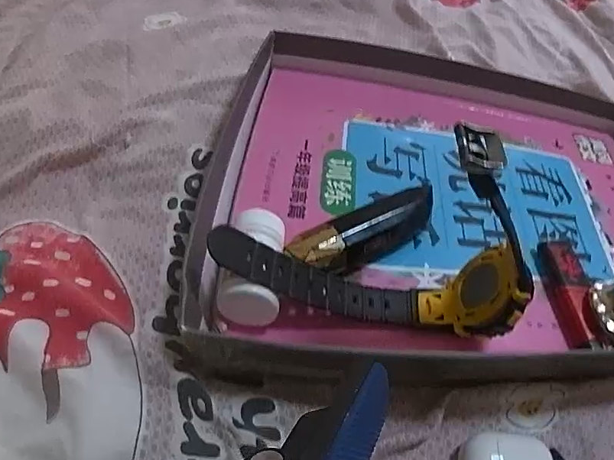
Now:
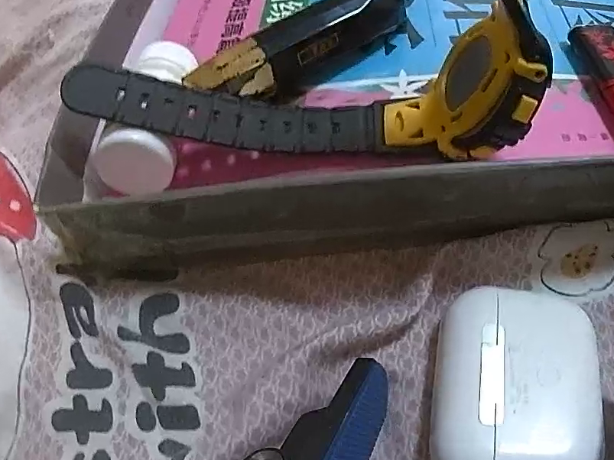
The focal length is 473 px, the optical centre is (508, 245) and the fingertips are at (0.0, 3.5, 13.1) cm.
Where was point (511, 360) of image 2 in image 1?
out of view
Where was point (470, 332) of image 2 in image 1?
[483, 458]
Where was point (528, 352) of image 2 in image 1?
out of view
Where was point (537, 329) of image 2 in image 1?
[521, 457]
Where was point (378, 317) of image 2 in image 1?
[408, 431]
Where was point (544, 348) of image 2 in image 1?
out of view
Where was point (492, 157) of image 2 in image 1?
[488, 343]
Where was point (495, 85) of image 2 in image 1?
[498, 302]
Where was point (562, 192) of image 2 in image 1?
[526, 368]
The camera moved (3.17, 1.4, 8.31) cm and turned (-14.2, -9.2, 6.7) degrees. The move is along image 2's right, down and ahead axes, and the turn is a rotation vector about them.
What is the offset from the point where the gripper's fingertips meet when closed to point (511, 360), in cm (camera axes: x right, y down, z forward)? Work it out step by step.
Match in image 1: out of view, so can't triangulate
Estimated depth ≈ 11.4 cm
Right of the camera = (x - centre x) · depth / focal length = (511 - 508) · 11.4 / 473 = 0.1 cm
Down from the camera = (y - centre y) · depth / focal length = (360 - 245) · 11.4 / 473 = 2.8 cm
From the fingertips = (right, down, depth) - fingertips = (0.1, 2.8, 11.4) - (0.0, 3.5, 13.1) = (0.1, -0.7, -1.7) cm
Is that point where the fingertips would close? maybe
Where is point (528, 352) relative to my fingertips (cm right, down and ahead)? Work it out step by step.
Match in image 1: out of view, so can't triangulate
Estimated depth ≈ 11.6 cm
Right of the camera = (x - centre x) · depth / focal length = (528 - 508) · 11.6 / 473 = 0.5 cm
Down from the camera = (y - centre y) · depth / focal length = (352 - 245) · 11.6 / 473 = 2.6 cm
From the fingertips = (right, down, depth) - fingertips = (0.5, 2.6, 11.6) - (0.0, 3.5, 13.1) = (0.5, -0.9, -1.5) cm
Is that point where the fingertips would close? maybe
